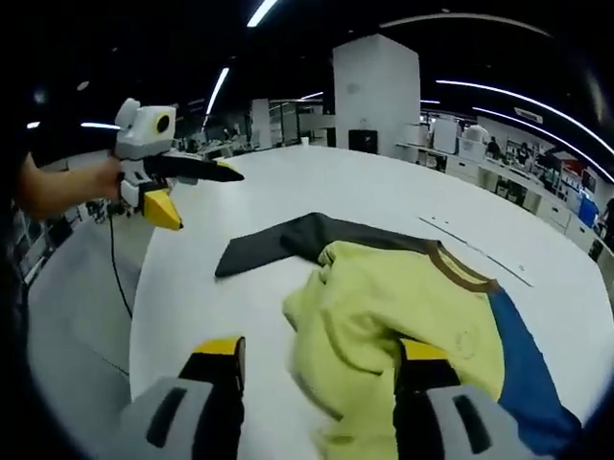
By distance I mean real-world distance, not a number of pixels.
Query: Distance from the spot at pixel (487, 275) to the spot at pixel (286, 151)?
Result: 1429 mm
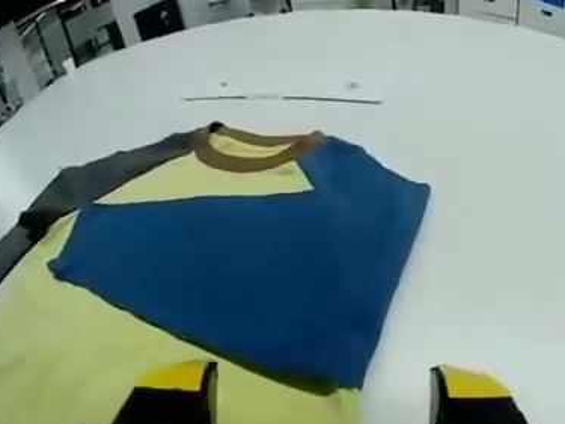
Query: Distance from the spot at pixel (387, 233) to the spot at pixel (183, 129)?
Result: 299 mm
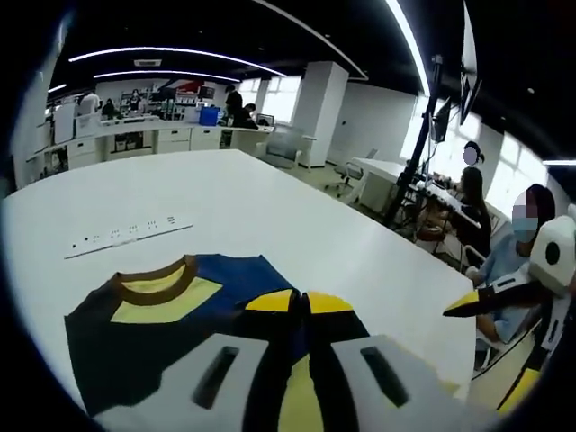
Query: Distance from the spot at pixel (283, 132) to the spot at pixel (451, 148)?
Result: 3414 mm
